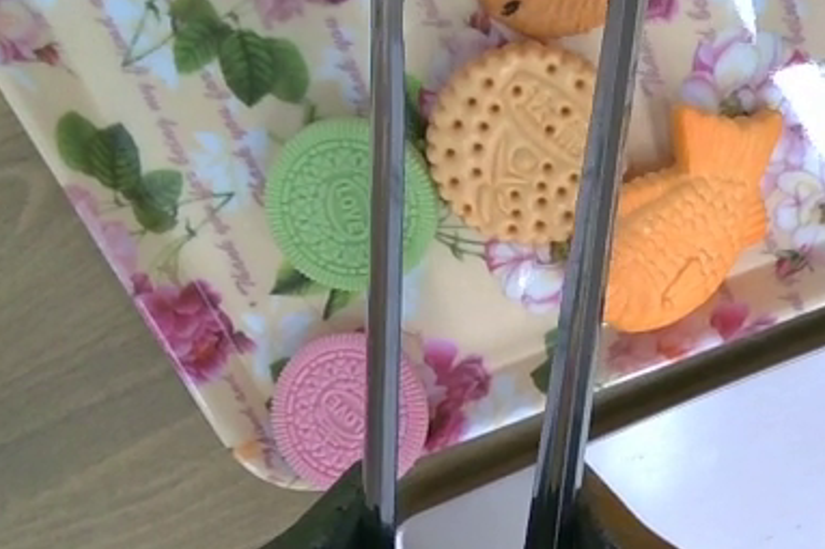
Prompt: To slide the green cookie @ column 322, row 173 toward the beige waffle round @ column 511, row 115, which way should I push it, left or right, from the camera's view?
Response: Right

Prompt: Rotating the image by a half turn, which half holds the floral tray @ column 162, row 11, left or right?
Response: Right

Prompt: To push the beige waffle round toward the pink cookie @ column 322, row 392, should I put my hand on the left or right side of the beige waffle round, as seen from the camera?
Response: Right

